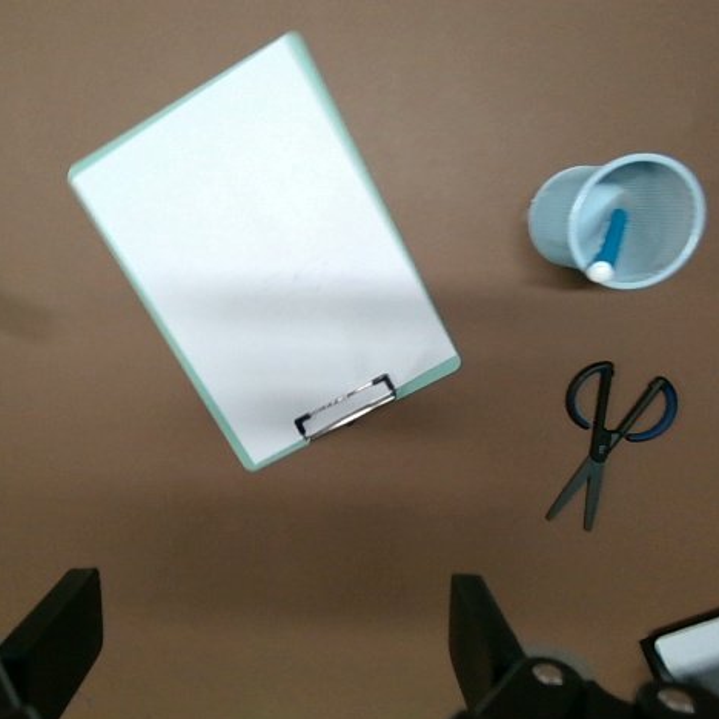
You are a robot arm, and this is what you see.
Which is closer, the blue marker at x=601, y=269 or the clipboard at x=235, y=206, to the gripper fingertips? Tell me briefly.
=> The blue marker is the nearer one.
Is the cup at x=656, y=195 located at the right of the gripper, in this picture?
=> yes
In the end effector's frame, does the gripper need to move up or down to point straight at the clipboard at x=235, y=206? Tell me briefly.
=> Move the gripper up.
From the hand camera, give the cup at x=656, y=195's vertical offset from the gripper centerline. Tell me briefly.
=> 16 cm up in the wrist view.
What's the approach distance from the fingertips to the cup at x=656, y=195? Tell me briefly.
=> 28 cm more.
